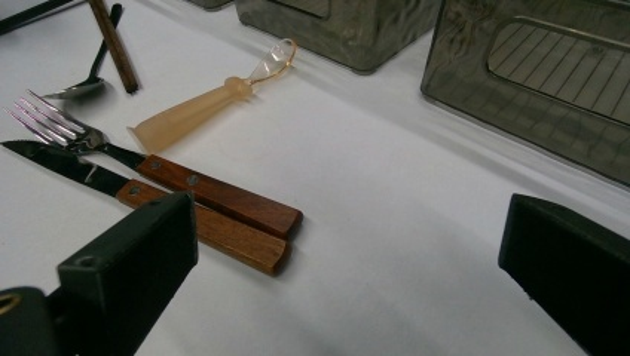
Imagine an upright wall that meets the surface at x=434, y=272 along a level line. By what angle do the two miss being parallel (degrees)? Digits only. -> 90
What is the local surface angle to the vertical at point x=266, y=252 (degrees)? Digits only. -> 83
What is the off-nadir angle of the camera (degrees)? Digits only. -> 39
